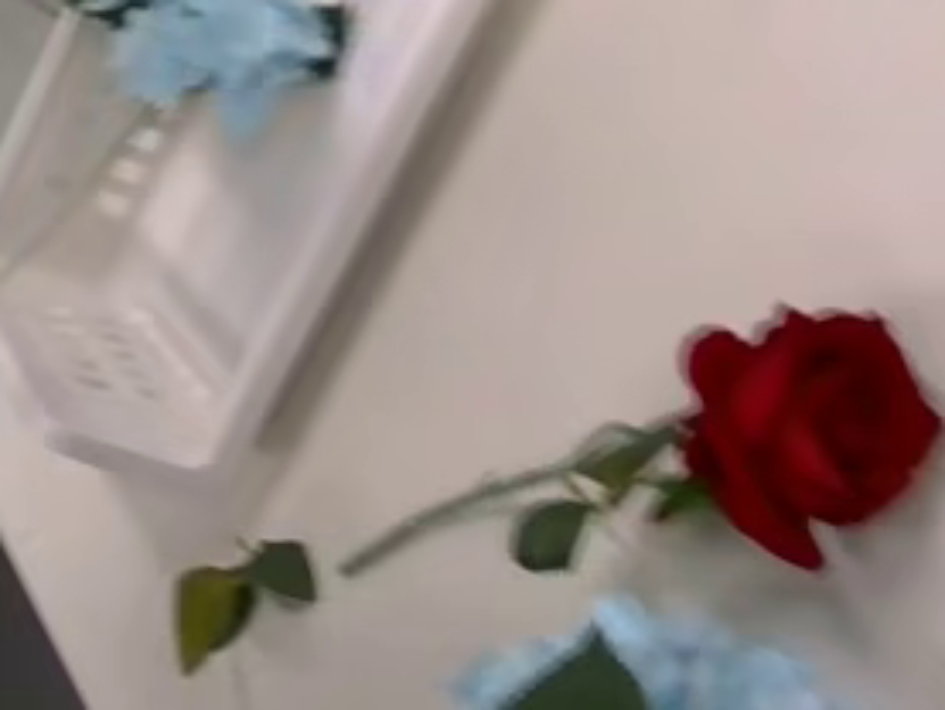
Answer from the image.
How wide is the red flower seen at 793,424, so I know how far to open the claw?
About 78 mm across.

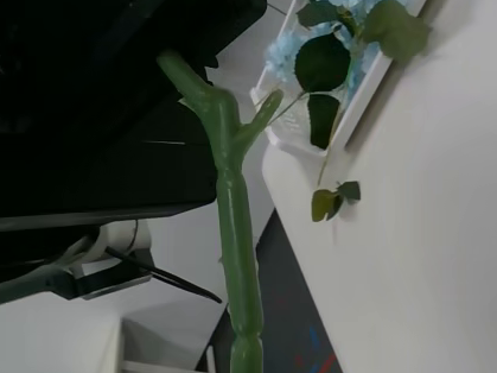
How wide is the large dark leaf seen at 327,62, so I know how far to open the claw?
About 84 mm across.

